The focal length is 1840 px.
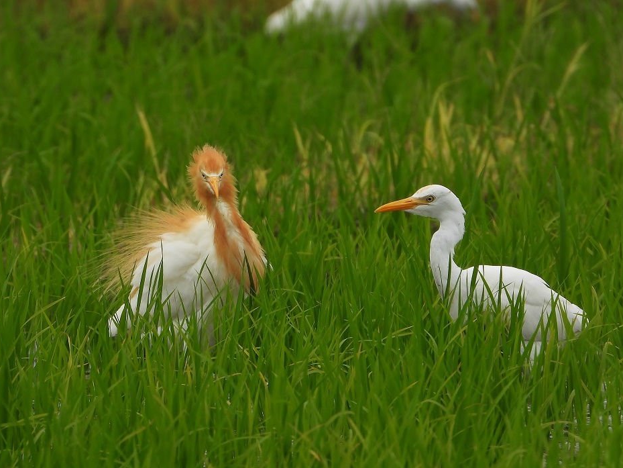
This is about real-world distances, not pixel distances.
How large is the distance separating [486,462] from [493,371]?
871mm

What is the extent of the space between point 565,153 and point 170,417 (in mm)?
4620

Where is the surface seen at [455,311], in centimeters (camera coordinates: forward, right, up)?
(604, 47, -25)

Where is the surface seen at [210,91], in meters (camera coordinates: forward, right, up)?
(11.62, -0.64, 0.90)

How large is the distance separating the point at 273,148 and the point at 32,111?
178 centimetres

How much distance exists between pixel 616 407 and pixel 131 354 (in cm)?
142

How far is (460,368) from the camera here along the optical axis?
561 centimetres

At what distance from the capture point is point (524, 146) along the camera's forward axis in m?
10.0

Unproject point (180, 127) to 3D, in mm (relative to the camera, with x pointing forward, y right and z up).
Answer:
(10162, -720, 587)

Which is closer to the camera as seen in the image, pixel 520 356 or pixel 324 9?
pixel 520 356

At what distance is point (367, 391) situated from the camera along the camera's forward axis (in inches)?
197

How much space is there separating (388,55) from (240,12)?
242cm

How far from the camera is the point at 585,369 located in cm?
522

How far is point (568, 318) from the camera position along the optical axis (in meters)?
5.87

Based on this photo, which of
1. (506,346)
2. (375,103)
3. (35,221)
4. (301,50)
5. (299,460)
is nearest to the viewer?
(299,460)

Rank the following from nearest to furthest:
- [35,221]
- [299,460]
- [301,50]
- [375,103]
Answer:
[299,460], [35,221], [375,103], [301,50]

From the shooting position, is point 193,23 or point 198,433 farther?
point 193,23

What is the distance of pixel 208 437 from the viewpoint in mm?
4593

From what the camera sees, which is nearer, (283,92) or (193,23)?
(283,92)

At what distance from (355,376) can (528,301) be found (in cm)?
113

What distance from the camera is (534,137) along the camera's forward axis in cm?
1060

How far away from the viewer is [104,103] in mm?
11136

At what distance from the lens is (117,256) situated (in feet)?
22.9
